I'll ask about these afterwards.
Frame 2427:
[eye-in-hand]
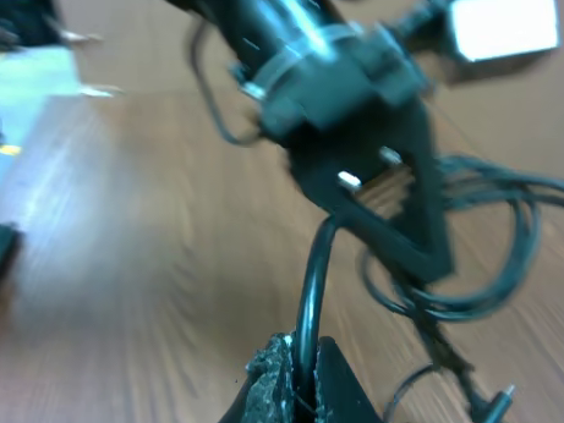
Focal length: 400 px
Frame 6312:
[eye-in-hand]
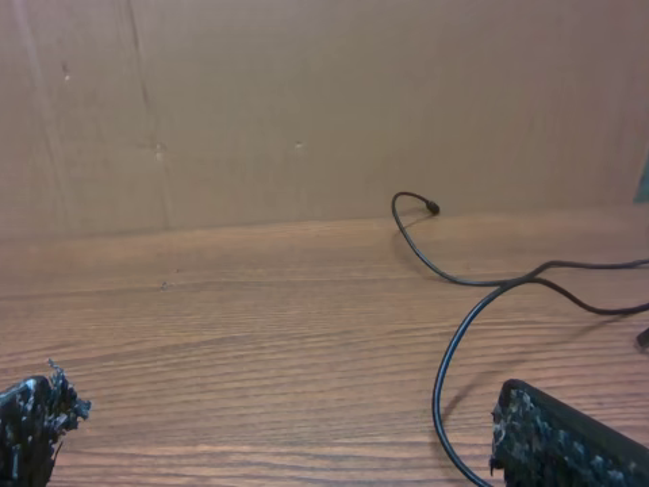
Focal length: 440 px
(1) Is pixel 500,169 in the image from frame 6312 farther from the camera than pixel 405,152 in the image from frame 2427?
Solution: Yes.
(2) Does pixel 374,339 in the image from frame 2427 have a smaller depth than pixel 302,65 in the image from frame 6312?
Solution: Yes.
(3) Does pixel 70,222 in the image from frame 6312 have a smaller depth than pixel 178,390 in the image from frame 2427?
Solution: No.
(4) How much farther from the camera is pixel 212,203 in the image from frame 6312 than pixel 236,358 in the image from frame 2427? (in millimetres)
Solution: 220
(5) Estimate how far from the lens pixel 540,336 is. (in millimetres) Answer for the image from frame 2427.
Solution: 429
